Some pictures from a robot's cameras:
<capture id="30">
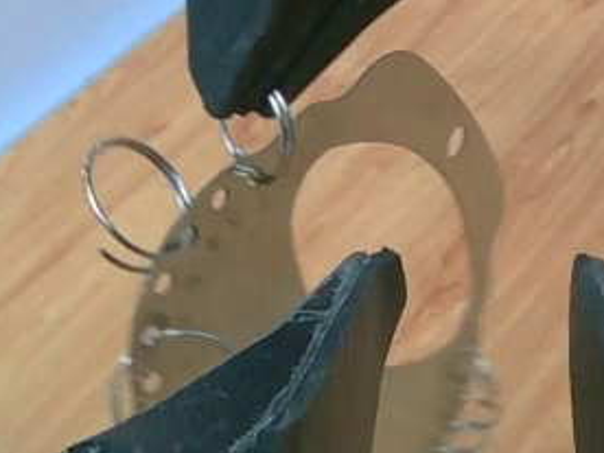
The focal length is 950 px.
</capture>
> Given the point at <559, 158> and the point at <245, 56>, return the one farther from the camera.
point at <559, 158>
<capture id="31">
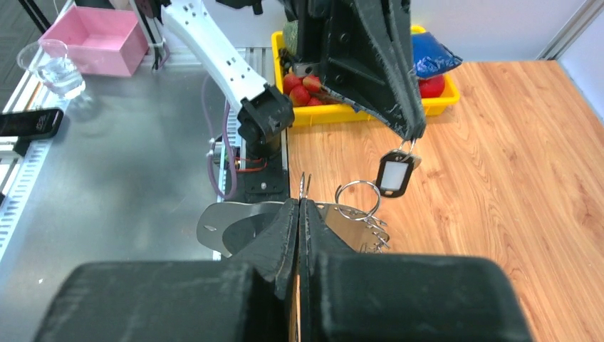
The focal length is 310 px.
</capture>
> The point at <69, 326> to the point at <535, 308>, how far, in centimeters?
62.8
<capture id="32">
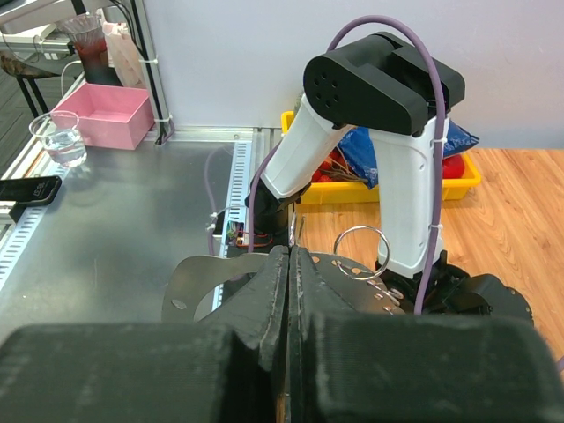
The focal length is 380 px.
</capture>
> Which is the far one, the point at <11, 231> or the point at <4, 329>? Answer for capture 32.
point at <11, 231>
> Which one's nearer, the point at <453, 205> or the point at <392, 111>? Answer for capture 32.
point at <392, 111>
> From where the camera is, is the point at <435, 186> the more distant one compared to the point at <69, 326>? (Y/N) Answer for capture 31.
Y.
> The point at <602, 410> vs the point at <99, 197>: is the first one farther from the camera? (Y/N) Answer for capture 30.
N.
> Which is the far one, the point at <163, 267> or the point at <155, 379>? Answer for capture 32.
point at <163, 267>
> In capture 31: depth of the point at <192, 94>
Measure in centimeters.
68.1
